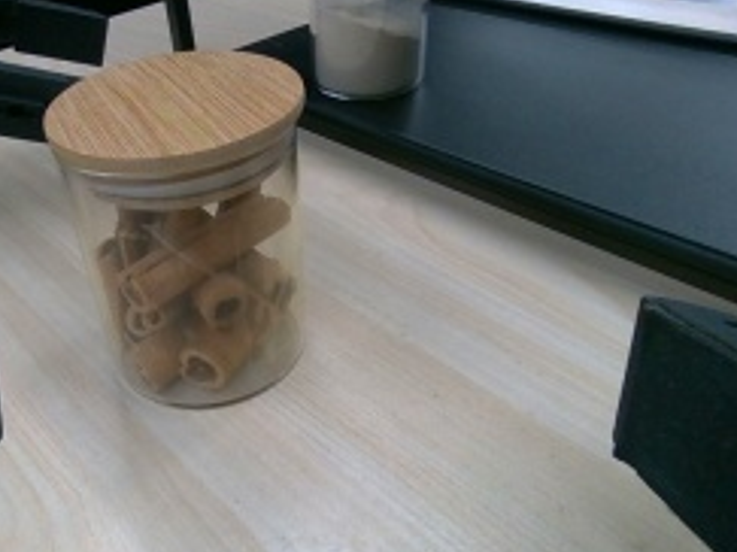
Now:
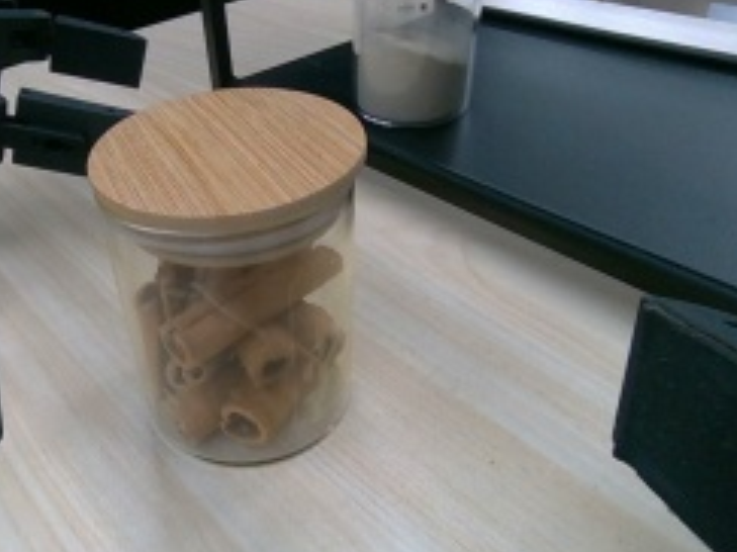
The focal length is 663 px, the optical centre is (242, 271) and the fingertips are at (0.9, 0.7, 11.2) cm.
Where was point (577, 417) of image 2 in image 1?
[515, 352]
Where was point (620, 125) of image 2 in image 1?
[570, 93]
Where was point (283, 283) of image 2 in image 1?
[235, 232]
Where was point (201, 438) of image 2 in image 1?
[163, 384]
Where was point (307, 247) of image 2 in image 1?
[254, 192]
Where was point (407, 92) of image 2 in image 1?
[363, 66]
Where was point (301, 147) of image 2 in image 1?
[243, 97]
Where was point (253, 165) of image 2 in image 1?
[198, 114]
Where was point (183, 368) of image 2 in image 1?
[141, 313]
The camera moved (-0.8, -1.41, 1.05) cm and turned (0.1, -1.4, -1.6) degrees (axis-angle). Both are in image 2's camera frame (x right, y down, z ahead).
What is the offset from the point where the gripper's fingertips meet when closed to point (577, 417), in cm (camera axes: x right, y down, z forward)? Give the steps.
Same point in image 1: (515, 352)
Lens distortion: small
With the camera's turn undone = (515, 352) rotated by (-0.1, 1.4, 1.6) degrees = (532, 362)
Shift in y = 362 - 417 = -55 px
Pixels from centre = 362 - 271 = 91 px
Depth = (focal length * move down - pixels from centre * move ahead) / shift = (663 * (-1.41) - 91 * 1.05) / (-55) = (-934.83 - 95.55) / (-55) = -1030.38 / (-55) = 18.7 cm
Right of the camera = (x - centre x) * depth / focal length = (577 - 242) * 18.7 / 663 = 9.4 cm
Down from the camera = (y - centre y) * depth / focal length = (417 - 271) * 18.7 / 663 = 4.1 cm
From the fingertips = (right, down, depth) - fingertips = (9.4, 4.1, 18.7) - (0.9, 0.7, 11.2) = (8.5, 3.4, 7.5) cm
If I closed now, would that point be between the fingertips? no
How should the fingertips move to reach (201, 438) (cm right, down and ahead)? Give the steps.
Same point in image 1: (163, 384)
Lens distortion: small
With the camera's turn undone = (163, 384) rotated by (-0.1, 1.4, 1.6) degrees = (176, 383)
Shift in y = 383 - 438 = -55 px
Pixels from centre = 383 - 271 = 112 px
Depth = (focal length * move down - pixels from centre * move ahead) / shift = (663 * (-1.41) - 112 * 1.05) / (-55) = (-934.83 - 117.6) / (-55) = -1052.43 / (-55) = 19.1 cm
Right of the camera = (x - centre x) * depth / focal length = (201 - 242) * 19.1 / 663 = -1.2 cm
Down from the camera = (y - centre y) * depth / focal length = (438 - 271) * 19.1 / 663 = 4.8 cm
From the fingertips = (right, down, depth) - fingertips = (-1.2, 4.8, 19.1) - (0.9, 0.7, 11.2) = (-2.1, 4.1, 7.9) cm
If I closed now, would that point be between the fingertips? no
